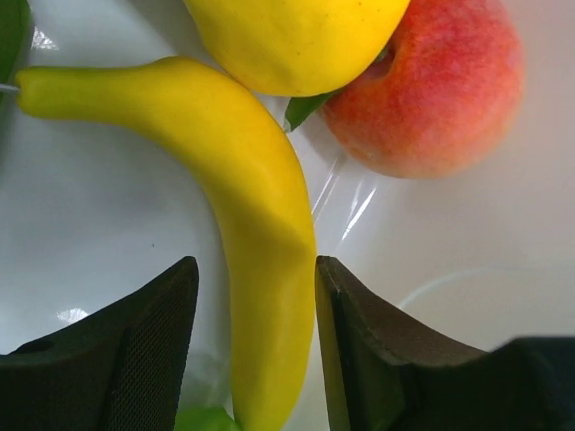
How far is the spot at <476, 127> from where the picture was taken (inches)? A rough figure will do. Answer: 5
Estimate the camera's range to the spot at <455, 177>. In inches, please. A rough figure will do. Answer: 7
Can you measure the spot at <546, 266> to the spot at <166, 2> (inches)? A rough figure will do. Answer: 6
the spot at <347, 209> further from lens than the spot at <166, 2> Answer: Yes
When you look at this photo, can you tell me which of the two, the spot at <434, 14> or the spot at <150, 148>, is positioned farther away from the camera that took it? Answer: spot at <150, 148>
Find the depth of the spot at <546, 266>. In inches, please. A rough figure will do. Answer: 6
Distance between the spot at <434, 14> and the spot at <347, 209> please
In inches, please. A rough figure will do. Answer: 4
